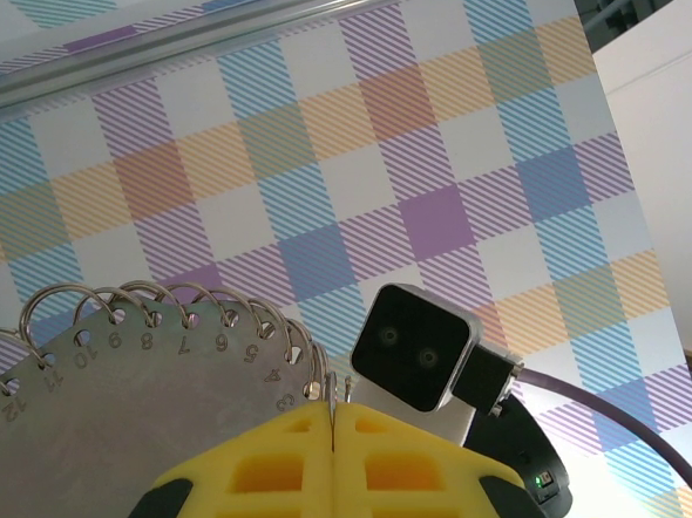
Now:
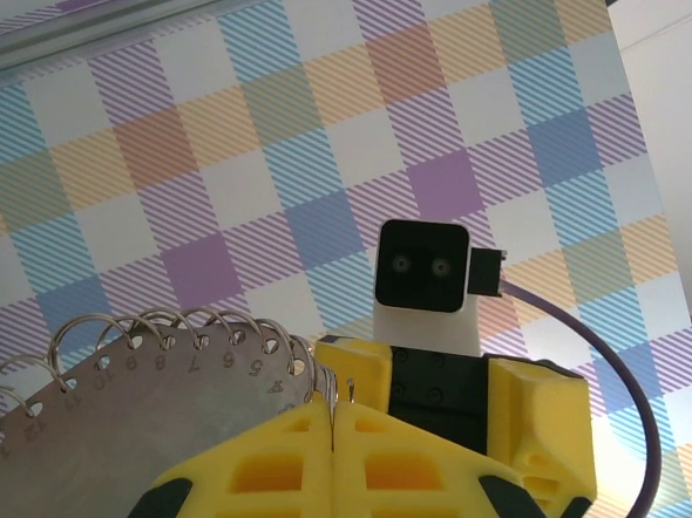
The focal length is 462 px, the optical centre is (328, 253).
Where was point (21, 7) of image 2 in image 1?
[30, 48]
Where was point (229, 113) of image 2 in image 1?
[226, 147]
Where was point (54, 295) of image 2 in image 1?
[48, 324]
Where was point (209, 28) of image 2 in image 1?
[209, 68]
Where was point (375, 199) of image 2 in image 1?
[368, 233]
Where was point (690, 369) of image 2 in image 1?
[686, 407]
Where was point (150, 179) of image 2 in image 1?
[147, 211]
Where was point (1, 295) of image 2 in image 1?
out of view
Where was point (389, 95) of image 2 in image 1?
[382, 132]
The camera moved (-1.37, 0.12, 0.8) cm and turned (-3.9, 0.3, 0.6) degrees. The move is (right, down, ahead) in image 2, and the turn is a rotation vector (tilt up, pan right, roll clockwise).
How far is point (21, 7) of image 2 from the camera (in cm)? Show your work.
Same point in image 1: (30, 48)
Lens distortion: small
Corrected for the turn = (30, 48) rotated by (3.9, -0.3, -0.6) degrees = (14, 12)
Parallax in x = 14 − 21 = -7 px, too small to triangulate
Depth by eye ≈ 51.3 cm
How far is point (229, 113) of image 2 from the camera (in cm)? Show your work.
Same point in image 1: (226, 147)
Lens distortion: small
Corrected for the turn = (226, 147) rotated by (3.9, -0.3, -0.6) degrees = (220, 114)
Parallax in x = 220 − 229 = -9 px, too small to triangulate
Depth by eye ≈ 60.7 cm
